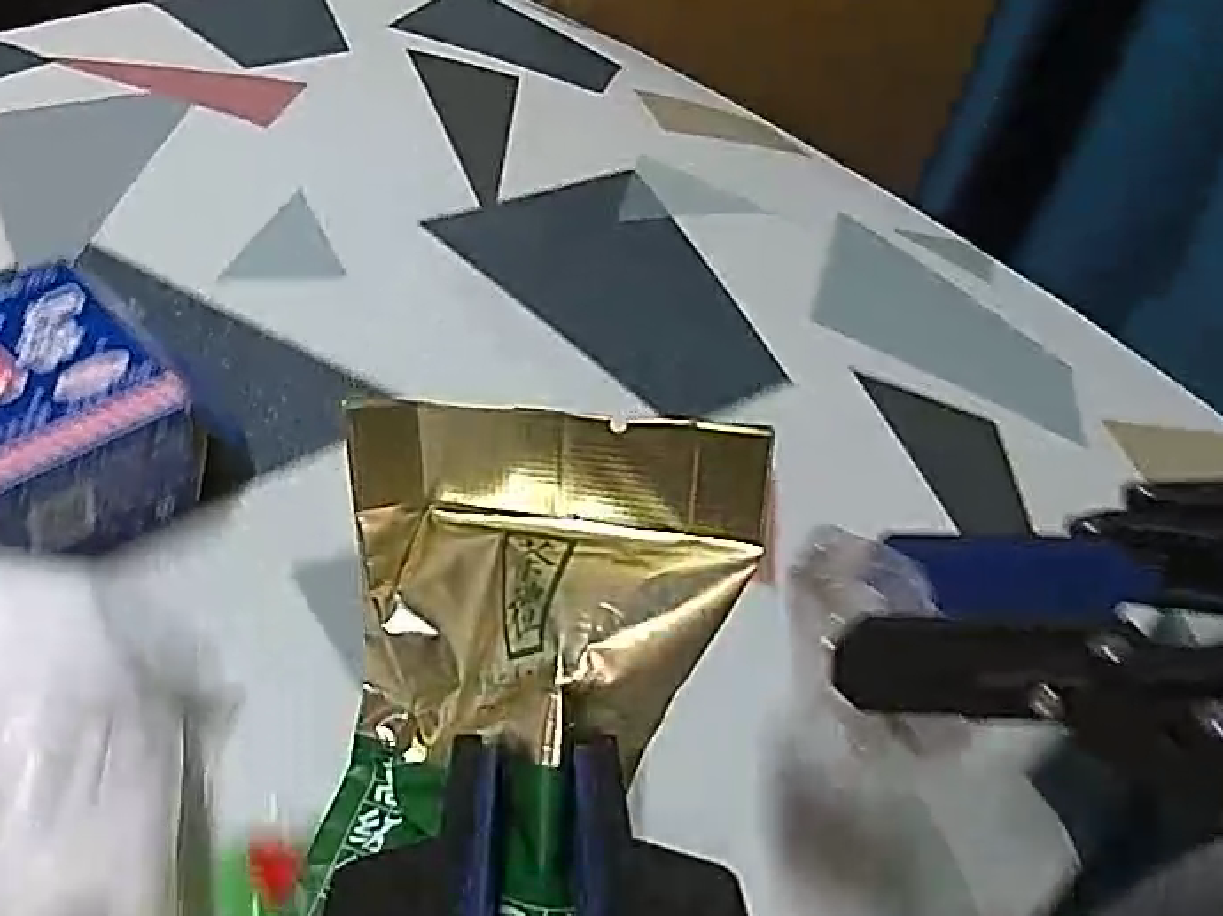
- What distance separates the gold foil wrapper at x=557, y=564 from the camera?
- Looks like 13.6cm.
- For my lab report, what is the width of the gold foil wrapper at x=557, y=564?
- Best guess: 5.1cm.
